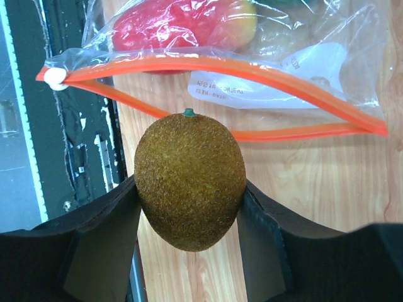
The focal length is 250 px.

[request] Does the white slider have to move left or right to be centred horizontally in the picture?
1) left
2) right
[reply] 2
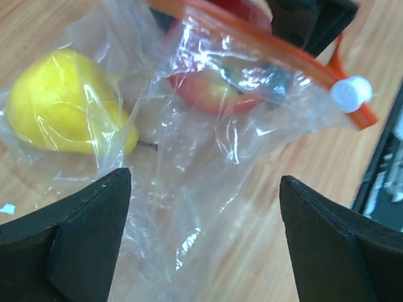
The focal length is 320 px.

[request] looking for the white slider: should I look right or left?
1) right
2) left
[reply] 1
